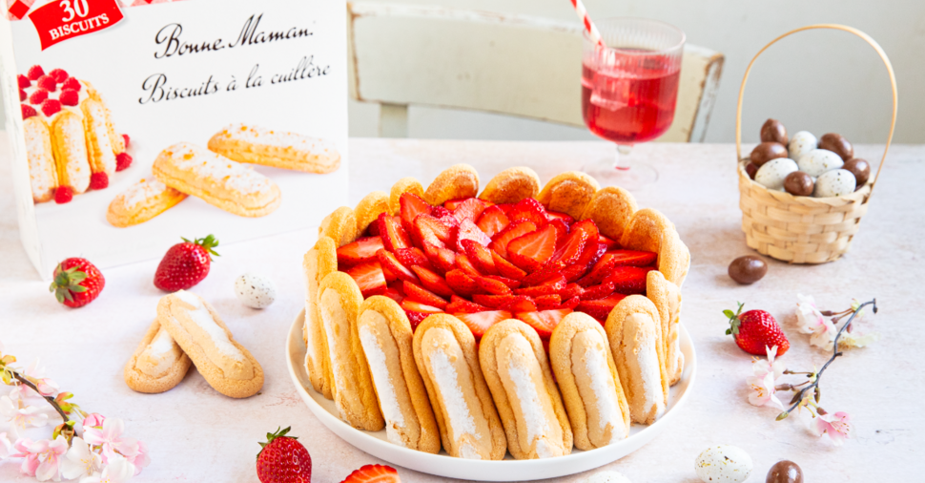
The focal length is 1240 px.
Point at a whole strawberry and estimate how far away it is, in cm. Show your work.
Position in the image: (185, 264)
Endpoints: (157, 287), (216, 240)
Apparent span = √((216 − 157)² + (287 − 240)²) = 75 px
Actual span ≈ 4.8 cm
Depth = focal length × actual span / apparent span = 1240 × 4.8 / 75 = 79.4 cm
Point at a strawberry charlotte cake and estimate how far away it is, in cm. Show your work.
Position in the image: (495, 313)
Endpoints: (306, 313), (678, 313)
Apparent span = 678 − 306 = 372 px
Actual span ≈ 19.5 cm
Depth = focal length × actual span / apparent span = 1240 × 19.5 / 372 = 65.0 cm
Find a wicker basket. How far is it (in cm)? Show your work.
Position in the image: (802, 215)
Endpoints: (789, 261), (842, 26)
Apparent span = √((842 − 789)² + (261 − 26)²) = 241 px
Actual span ≈ 15.9 cm
Depth = focal length × actual span / apparent span = 1240 × 15.9 / 241 = 81.8 cm
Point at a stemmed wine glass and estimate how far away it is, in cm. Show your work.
Position in the image: (629, 93)
Endpoints: (618, 184), (639, 18)
Apparent span = √((639 − 618)² + (184 − 18)²) = 167 px
Actual span ≈ 12.2 cm
Depth = focal length × actual span / apparent span = 1240 × 12.2 / 167 = 90.6 cm
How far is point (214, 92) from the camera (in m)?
0.779
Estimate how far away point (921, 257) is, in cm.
84.7
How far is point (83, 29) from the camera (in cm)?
71.7
